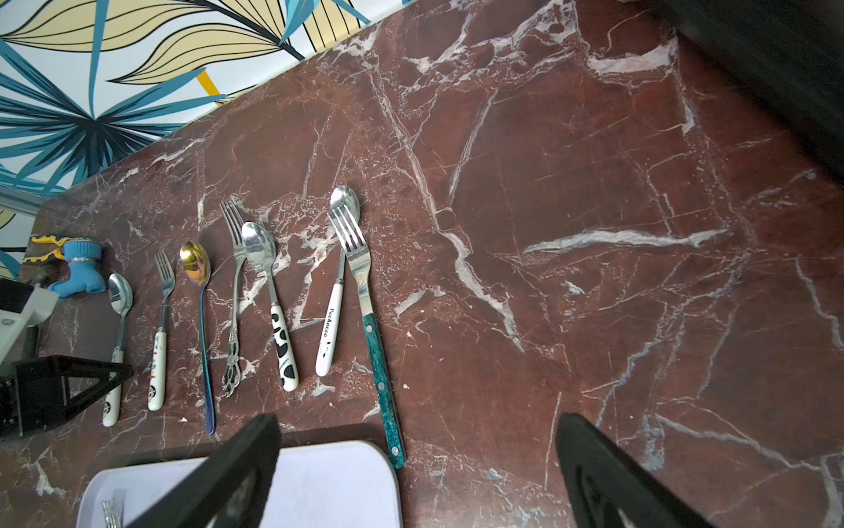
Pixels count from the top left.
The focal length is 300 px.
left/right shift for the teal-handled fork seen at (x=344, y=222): Left 3 inches.
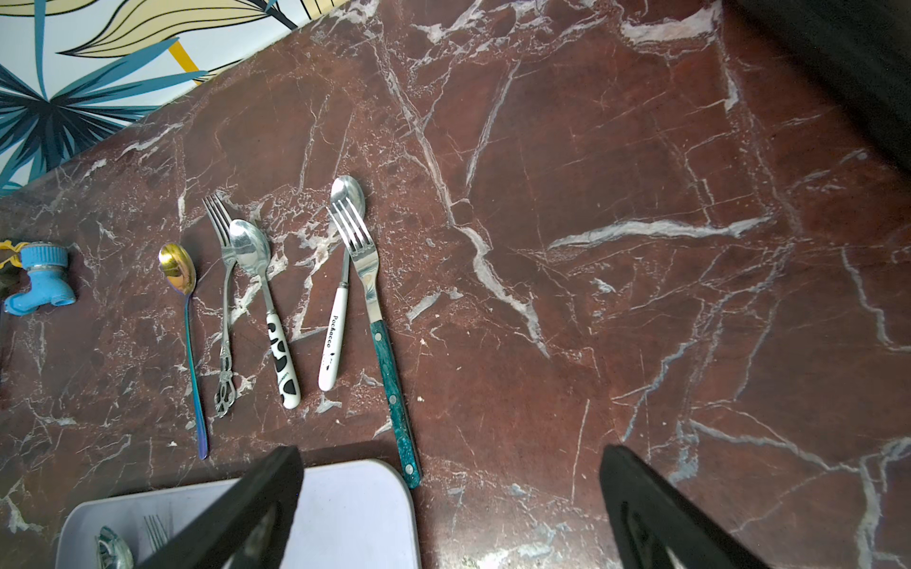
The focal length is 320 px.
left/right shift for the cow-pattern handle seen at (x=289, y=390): Left 5 inches.
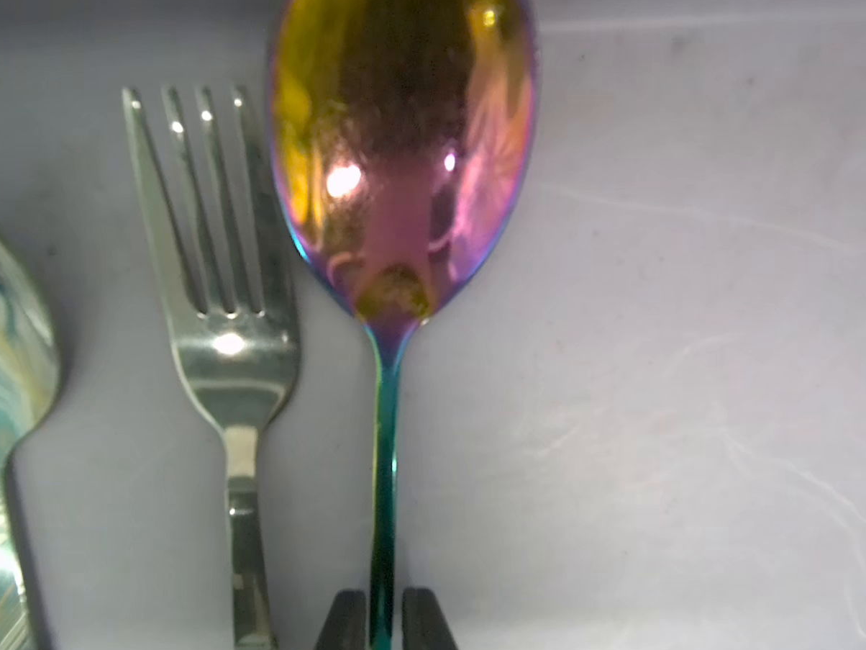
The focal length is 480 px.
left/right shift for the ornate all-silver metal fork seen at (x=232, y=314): Left 1 inch.
